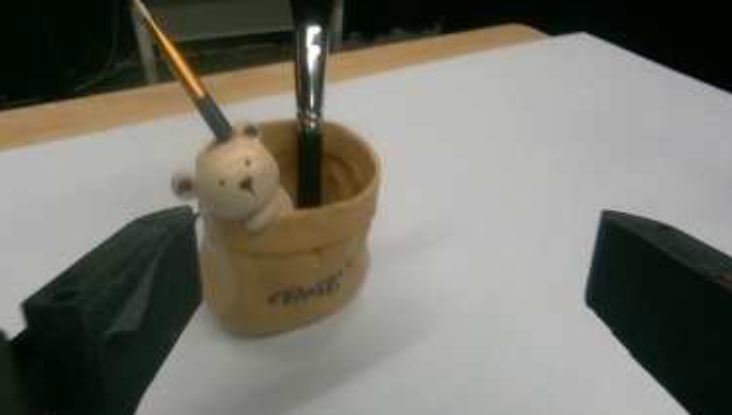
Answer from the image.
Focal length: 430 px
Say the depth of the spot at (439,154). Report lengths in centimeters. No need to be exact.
Somewhere near 33cm.
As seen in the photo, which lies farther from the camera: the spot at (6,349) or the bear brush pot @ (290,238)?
The bear brush pot @ (290,238) is further.
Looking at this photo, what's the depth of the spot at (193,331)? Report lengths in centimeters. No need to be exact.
Roughly 20cm from the viewpoint.
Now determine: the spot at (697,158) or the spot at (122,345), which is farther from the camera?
The spot at (697,158), I'd say.
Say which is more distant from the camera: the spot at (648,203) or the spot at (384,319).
I'd go with the spot at (648,203).
